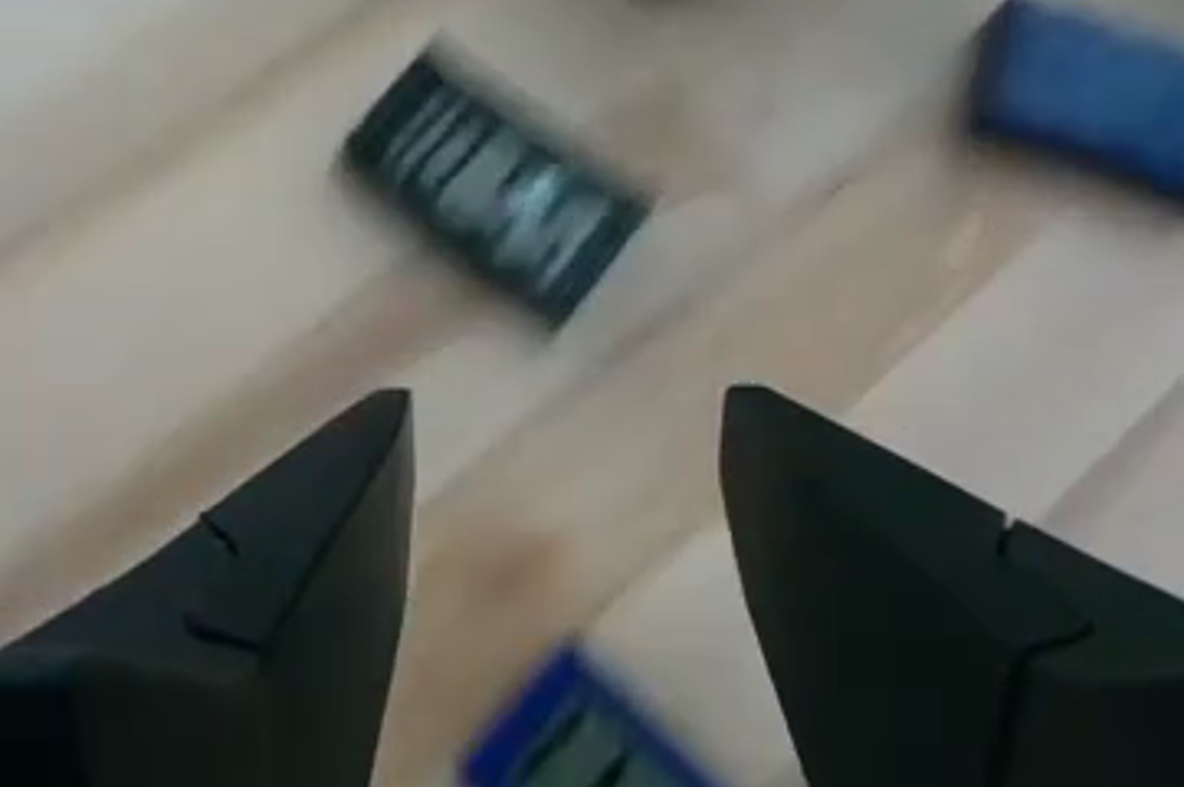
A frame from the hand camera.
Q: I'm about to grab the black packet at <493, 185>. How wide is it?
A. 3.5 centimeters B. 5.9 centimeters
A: A
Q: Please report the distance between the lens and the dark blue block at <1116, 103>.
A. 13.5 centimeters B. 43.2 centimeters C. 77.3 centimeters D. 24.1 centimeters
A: D
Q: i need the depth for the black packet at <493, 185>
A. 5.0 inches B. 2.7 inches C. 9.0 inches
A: C
